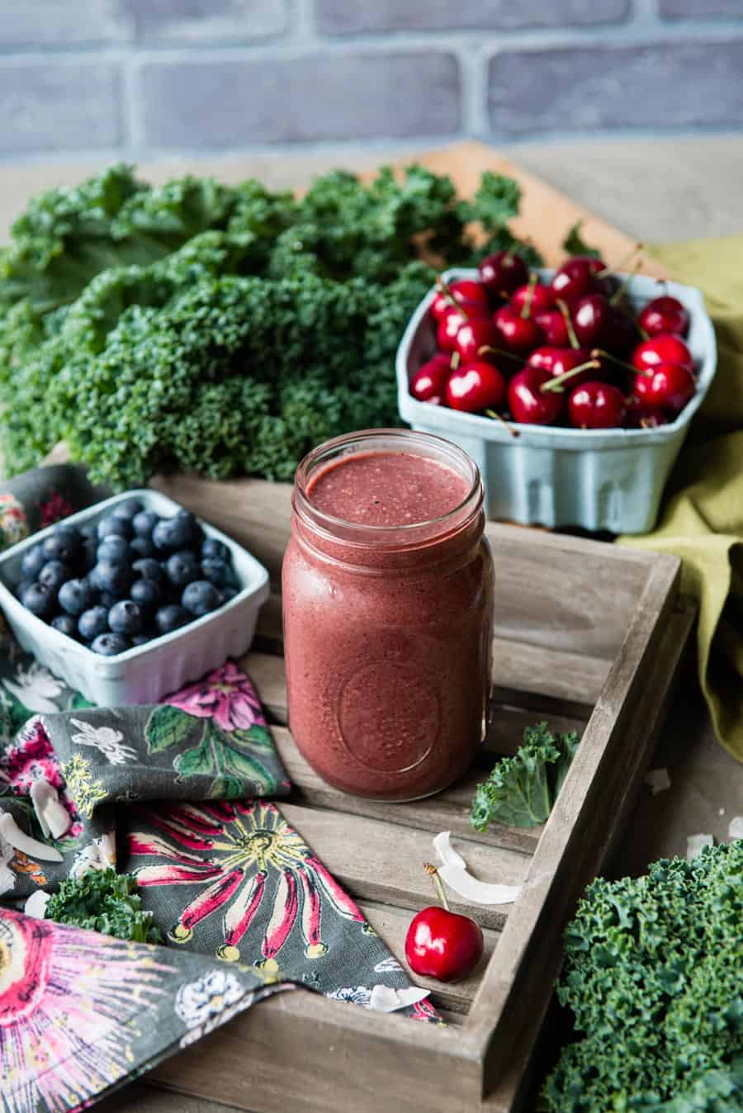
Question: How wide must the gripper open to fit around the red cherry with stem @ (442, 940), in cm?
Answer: roughly 2.7 centimeters

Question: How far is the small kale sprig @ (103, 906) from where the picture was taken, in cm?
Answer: roughly 69.7 centimeters

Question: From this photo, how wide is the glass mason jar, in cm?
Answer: roughly 7.4 centimeters

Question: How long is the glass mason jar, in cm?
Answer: roughly 13.4 centimeters

